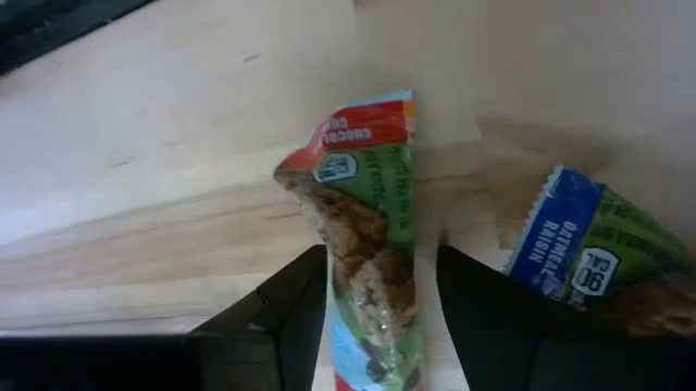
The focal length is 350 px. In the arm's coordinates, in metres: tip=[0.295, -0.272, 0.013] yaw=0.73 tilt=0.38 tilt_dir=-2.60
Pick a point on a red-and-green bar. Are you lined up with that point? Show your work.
Red-and-green bar: at (370, 229)
Spot straight below the gripper: (383, 260)
Error right in the picture ≈ 0.000 m
Error up in the picture ≈ 0.015 m
Picture right, in the arm's axes = (cos(yaw), sin(yaw)) = (cos(0.73), sin(0.73)) = (0.745, 0.667)
Picture up, in the arm's axes = (-sin(yaw), cos(yaw)) = (-0.667, 0.745)
Move = error right · picture right + error up · picture up = 0.000 · (0.745, 0.667) + 0.015 · (-0.667, 0.745) = (-0.010, 0.011) m
New position = tip + move = (0.295, -0.272) + (-0.010, 0.011) = (0.285, -0.261) m
Length of the move = √((-0.010)² + 0.011²) = 0.015 m
Lined up (within 0.02 m)? 0.015 < 0.02, so yes
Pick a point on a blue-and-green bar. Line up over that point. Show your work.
Blue-and-green bar: at (587, 255)
Spot straight below the gripper: (383, 260)
Error right in the picture ≈ 0.052 m
Error up in the picture ≈ 0.014 m
Picture right, in the arm's axes = (cos(yaw), sin(yaw)) = (cos(0.73), sin(0.73)) = (0.745, 0.667)
Picture up, in the arm's axes = (-sin(yaw), cos(yaw)) = (-0.667, 0.745)
Move = error right · picture right + error up · picture up = 0.052 · (0.745, 0.667) + 0.014 · (-0.667, 0.745) = (0.029, 0.045) m
New position = tip + move = (0.295, -0.272) + (0.029, 0.045) = (0.324, -0.227) m
Length of the move = √(0.029² + 0.045²) = 0.054 m
Lined up to begin with (within 0.02 m)? 0.054 ≥ 0.02, so no
